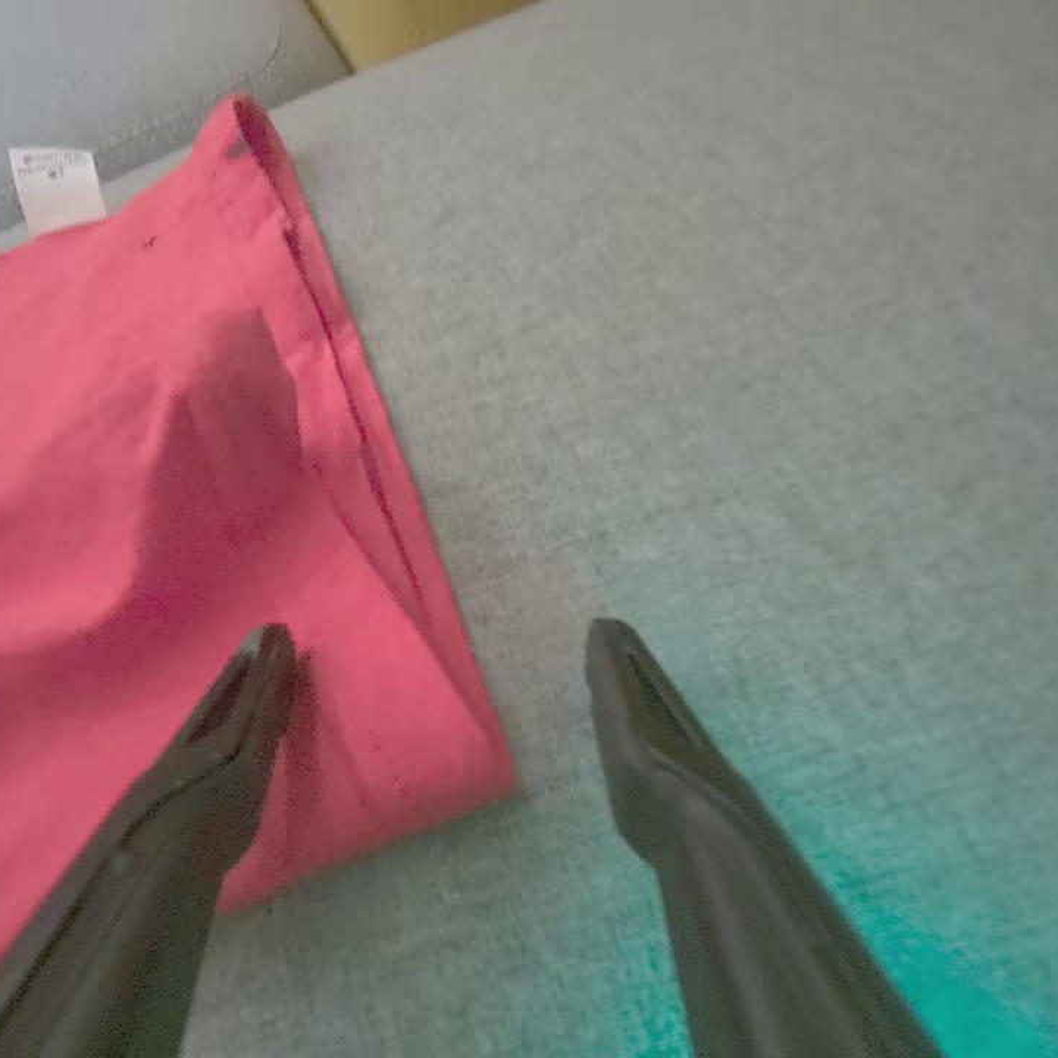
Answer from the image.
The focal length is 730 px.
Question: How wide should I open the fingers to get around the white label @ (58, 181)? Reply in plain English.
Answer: Around 2.5 centimeters, I'd say.

